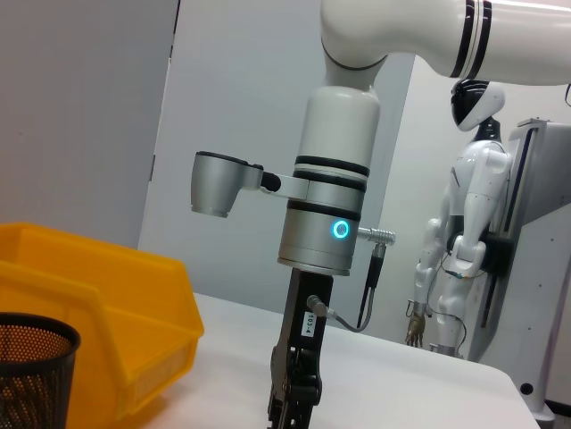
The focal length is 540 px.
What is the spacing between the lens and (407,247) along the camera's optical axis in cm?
267.1

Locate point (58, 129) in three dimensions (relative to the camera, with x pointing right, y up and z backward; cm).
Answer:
(-25.5, 10.0, -63.1)

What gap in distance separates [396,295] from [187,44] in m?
2.073

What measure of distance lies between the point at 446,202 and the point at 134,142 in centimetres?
158.1

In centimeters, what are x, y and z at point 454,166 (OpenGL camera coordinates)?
(64.6, 18.3, -201.7)

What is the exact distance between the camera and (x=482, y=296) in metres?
1.958

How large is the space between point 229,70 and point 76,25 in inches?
11.73

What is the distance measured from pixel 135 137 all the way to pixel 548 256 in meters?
1.562

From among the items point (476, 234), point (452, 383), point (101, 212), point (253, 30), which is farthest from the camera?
point (476, 234)

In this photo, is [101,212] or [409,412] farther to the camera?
[101,212]

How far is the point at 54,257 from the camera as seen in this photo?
21.57 inches

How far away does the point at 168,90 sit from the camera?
2.878 feet

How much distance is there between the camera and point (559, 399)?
2.539 m

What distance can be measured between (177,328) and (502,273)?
65.40 inches

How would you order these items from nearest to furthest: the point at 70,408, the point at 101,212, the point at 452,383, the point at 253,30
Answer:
1. the point at 70,408
2. the point at 452,383
3. the point at 101,212
4. the point at 253,30

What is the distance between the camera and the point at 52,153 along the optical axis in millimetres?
631

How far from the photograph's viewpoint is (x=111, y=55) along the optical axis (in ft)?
2.308

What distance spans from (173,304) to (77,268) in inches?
4.18

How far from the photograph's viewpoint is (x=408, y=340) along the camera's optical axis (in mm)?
2405

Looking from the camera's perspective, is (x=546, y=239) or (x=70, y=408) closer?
(x=70, y=408)

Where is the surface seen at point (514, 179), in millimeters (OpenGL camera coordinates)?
(841, 133, -1964)

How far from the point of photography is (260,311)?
83.1 centimetres

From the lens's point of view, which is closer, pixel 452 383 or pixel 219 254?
pixel 452 383
